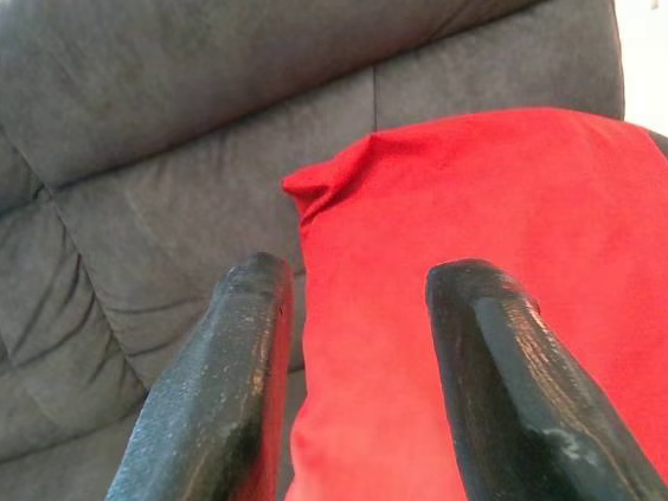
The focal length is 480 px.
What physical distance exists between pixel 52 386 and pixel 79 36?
1.454ft

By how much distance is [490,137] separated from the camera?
1.573 ft

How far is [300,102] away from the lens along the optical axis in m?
0.521

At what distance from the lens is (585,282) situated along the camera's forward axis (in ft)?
1.197

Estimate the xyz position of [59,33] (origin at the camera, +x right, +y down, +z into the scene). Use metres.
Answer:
(-0.273, -0.216, 0.469)

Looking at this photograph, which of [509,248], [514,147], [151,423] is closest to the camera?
[151,423]

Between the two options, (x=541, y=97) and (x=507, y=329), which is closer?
(x=507, y=329)

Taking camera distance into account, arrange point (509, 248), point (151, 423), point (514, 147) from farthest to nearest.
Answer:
point (514, 147), point (509, 248), point (151, 423)

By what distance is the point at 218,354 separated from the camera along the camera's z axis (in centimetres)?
6.2

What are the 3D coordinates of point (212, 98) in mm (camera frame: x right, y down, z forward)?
(-128, -160, 501)

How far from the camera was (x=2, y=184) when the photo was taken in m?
0.561

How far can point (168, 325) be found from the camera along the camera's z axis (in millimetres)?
605

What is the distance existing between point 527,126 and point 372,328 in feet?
0.843

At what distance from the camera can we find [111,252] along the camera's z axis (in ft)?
1.913

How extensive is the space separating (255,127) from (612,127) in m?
0.369

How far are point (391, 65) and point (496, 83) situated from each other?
4.42 inches

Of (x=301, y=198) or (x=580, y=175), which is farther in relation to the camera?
(x=301, y=198)

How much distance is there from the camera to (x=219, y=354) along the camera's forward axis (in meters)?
0.062

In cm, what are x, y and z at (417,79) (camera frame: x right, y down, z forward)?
(8.9, -18.2, 51.1)

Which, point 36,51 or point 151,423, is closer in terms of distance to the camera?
point 151,423

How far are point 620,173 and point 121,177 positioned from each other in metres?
0.518

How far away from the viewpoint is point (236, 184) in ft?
1.774

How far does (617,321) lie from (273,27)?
0.393m
